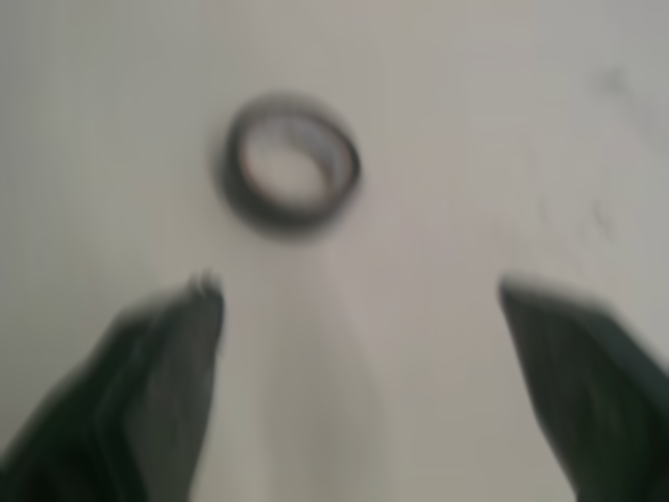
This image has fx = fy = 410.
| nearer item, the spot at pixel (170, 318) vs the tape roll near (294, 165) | spot at pixel (170, 318) |
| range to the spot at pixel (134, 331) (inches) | 2.6 |
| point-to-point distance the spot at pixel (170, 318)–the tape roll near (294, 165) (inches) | 4.0 |
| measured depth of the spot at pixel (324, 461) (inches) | 4.8 |
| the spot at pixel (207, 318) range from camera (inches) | 3.5 |
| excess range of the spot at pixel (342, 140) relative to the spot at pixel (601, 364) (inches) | 4.1 |
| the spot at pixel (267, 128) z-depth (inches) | 6.3 |
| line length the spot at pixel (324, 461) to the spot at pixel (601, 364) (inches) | 3.4 |
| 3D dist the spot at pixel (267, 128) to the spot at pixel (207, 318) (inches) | 3.7 |
